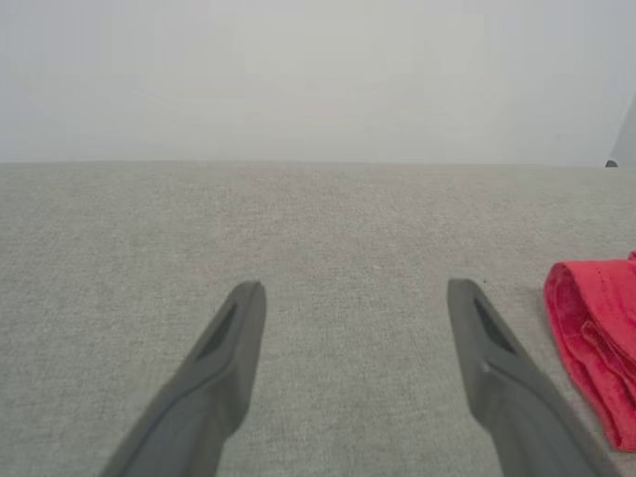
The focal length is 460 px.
depth of pixel 623,131
(in meters)
0.689 m
depth from camera for pixel 431,299
(in meters)
0.233 m
From the camera's viewpoint, is pixel 579,330 closer in than pixel 257,311?
no
